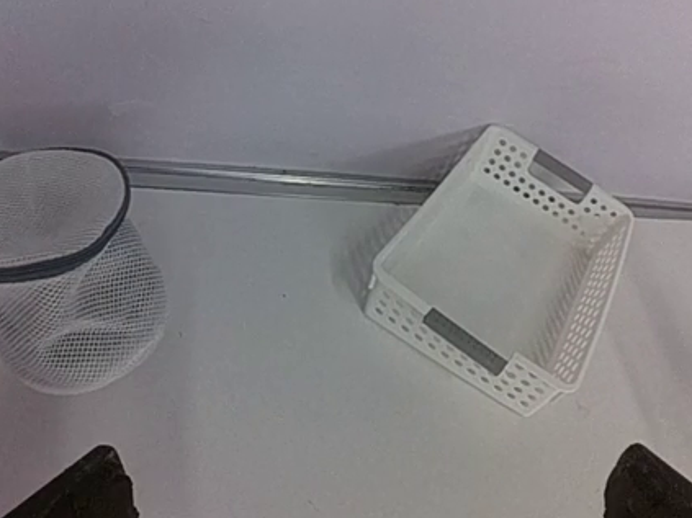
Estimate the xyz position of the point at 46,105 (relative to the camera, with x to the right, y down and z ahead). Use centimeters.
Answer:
(-33.2, -16.1, 53.9)

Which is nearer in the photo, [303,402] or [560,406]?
[303,402]

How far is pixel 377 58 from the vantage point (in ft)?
1.803

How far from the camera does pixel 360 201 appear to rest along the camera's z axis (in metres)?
0.633

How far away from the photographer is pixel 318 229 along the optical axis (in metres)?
0.592

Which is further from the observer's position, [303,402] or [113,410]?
[303,402]

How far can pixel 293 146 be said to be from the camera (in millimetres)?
633

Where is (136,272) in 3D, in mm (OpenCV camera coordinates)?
(-161, 12, 411)

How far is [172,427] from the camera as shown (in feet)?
1.416

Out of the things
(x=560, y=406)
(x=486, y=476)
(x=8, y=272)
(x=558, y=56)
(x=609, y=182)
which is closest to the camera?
(x=8, y=272)

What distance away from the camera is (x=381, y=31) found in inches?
20.66

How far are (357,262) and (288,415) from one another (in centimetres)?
18.5

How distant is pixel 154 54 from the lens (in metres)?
0.512

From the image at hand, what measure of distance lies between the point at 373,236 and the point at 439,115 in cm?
16.0

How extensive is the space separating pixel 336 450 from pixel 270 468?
0.188 ft

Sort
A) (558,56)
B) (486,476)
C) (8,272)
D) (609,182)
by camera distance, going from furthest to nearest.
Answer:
(609,182) > (558,56) > (486,476) > (8,272)

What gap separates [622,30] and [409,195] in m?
0.322

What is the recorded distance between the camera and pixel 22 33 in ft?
1.526

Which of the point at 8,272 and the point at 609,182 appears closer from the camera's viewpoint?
the point at 8,272

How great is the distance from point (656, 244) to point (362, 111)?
460 mm

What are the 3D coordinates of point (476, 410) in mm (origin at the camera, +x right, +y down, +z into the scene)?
(120, 144, 501)

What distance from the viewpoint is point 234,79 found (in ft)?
1.801

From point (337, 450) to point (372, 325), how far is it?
0.131 meters
